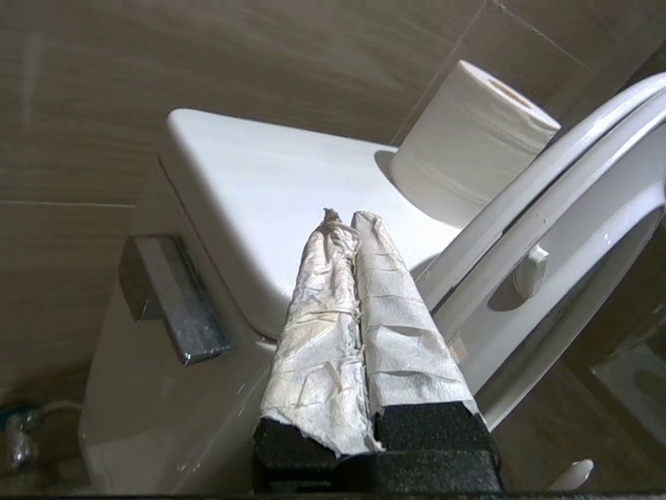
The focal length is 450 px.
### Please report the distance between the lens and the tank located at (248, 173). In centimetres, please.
26.8 cm

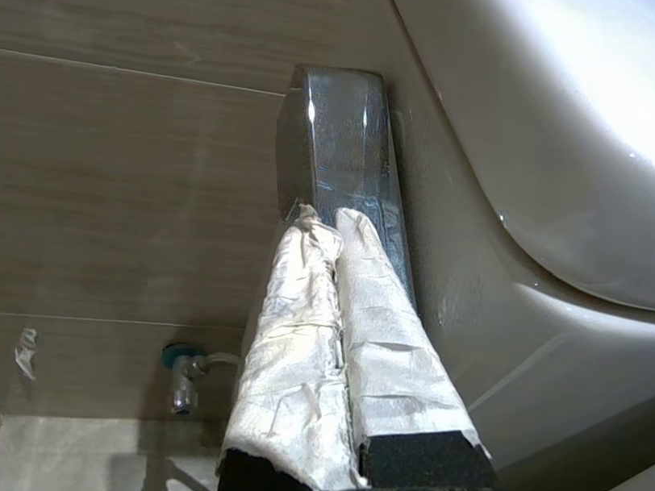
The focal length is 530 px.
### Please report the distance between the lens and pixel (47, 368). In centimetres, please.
61.2 cm

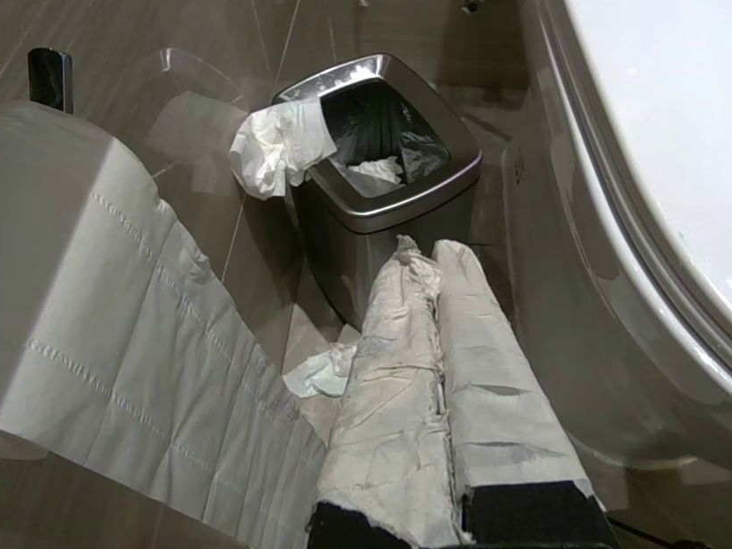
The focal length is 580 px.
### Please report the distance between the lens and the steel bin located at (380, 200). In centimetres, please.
58.4 cm

